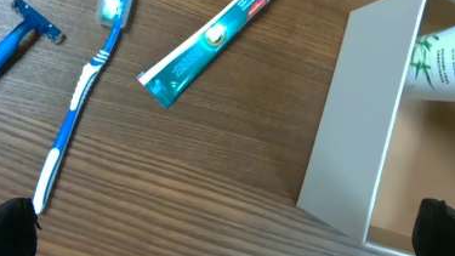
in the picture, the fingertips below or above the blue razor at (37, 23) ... Below
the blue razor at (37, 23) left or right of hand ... Left
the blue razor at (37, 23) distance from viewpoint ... 29.0 centimeters
